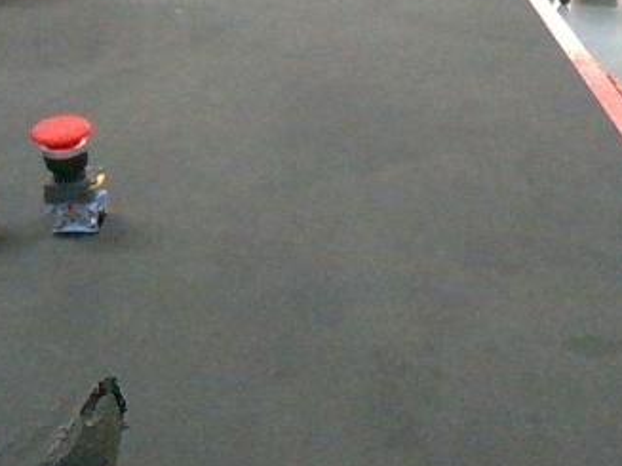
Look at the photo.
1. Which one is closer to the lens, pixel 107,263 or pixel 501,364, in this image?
pixel 501,364
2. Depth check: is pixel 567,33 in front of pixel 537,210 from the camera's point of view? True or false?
false
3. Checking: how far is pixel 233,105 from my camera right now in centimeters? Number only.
77.0
